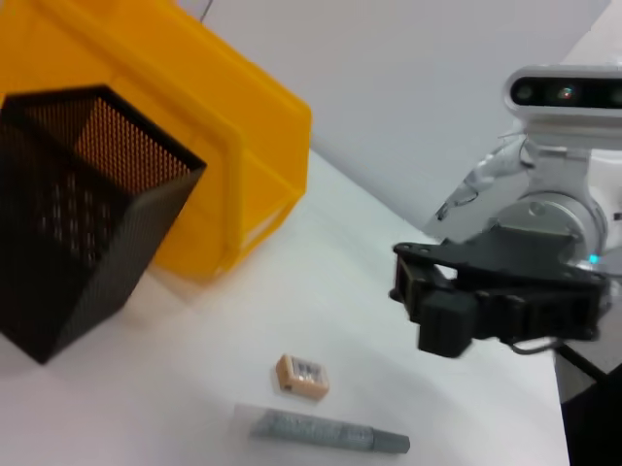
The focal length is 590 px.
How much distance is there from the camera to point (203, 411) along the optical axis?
0.33 meters

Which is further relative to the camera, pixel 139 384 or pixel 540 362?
pixel 540 362

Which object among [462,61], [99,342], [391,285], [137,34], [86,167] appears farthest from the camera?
[462,61]

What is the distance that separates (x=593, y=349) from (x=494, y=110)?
8.415 ft

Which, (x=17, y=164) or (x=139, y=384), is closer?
(x=17, y=164)

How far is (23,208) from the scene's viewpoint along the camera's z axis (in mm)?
267

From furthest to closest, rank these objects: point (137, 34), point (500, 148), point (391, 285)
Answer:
point (500, 148)
point (391, 285)
point (137, 34)

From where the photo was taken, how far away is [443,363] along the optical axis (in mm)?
528

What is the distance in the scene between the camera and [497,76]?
71.6 cm

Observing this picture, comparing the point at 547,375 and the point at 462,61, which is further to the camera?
the point at 462,61

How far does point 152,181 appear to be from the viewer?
1.063 ft

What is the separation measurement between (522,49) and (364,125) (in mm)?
205

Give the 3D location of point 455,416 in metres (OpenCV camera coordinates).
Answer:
(0.120, 0.143, 0.472)

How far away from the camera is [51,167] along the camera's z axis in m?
0.26

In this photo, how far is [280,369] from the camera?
1.275 feet

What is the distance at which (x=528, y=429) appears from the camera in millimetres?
519

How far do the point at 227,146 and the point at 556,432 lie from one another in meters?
0.41

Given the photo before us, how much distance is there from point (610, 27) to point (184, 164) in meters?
2.42

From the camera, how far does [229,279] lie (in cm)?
44.6

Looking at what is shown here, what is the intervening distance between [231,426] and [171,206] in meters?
0.13

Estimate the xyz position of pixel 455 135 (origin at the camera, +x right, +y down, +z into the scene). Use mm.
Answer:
(191, -127, 751)

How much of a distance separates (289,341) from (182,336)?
8.8cm

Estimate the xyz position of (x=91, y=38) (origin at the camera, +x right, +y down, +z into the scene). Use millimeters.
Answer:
(-125, -116, 352)
